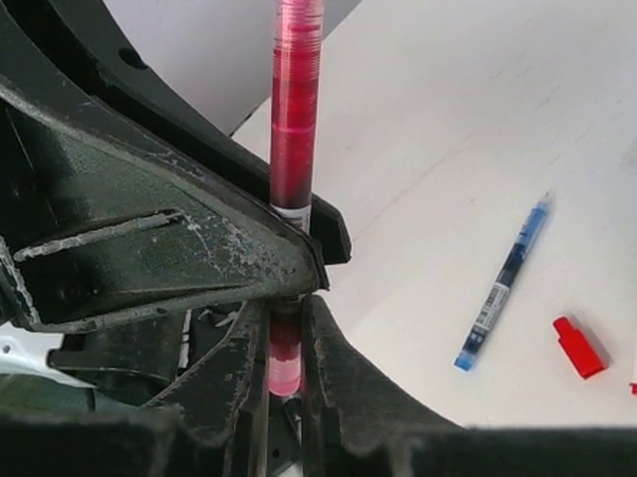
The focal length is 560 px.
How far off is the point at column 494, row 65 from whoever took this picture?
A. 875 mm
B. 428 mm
B. 428 mm
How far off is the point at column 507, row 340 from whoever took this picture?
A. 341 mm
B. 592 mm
A. 341 mm
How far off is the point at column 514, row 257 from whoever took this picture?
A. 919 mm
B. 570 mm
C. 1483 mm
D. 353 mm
D. 353 mm
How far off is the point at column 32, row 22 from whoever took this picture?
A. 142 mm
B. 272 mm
A. 142 mm
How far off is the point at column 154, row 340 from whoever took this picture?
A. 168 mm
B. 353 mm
B. 353 mm
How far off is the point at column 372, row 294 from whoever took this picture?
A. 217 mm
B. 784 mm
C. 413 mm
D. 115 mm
C. 413 mm
